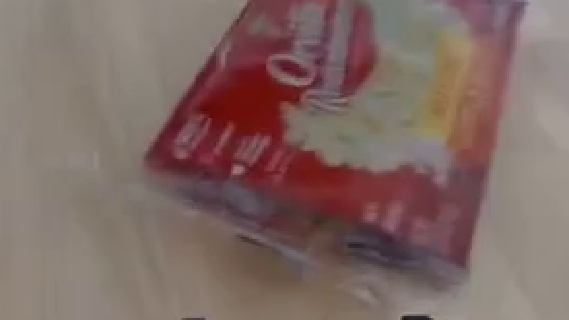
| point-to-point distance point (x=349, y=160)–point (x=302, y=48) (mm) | 54 |
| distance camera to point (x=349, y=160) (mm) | 216 |
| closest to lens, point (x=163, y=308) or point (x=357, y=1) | point (x=163, y=308) |
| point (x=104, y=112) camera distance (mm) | 243 |
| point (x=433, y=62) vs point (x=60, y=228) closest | point (x=60, y=228) |
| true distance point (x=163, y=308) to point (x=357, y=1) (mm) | 148 |
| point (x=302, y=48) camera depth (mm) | 250 |
